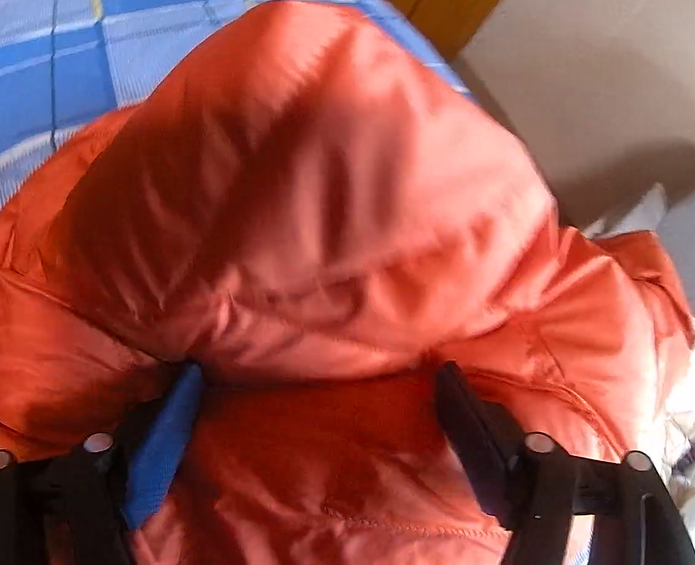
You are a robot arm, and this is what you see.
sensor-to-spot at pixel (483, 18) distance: 1.15 m.
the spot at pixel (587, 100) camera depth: 0.97 m.
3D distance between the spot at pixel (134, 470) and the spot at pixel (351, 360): 0.07 m.
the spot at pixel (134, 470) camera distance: 0.06 m.
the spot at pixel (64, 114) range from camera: 0.19 m.
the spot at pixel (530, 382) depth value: 0.11 m.
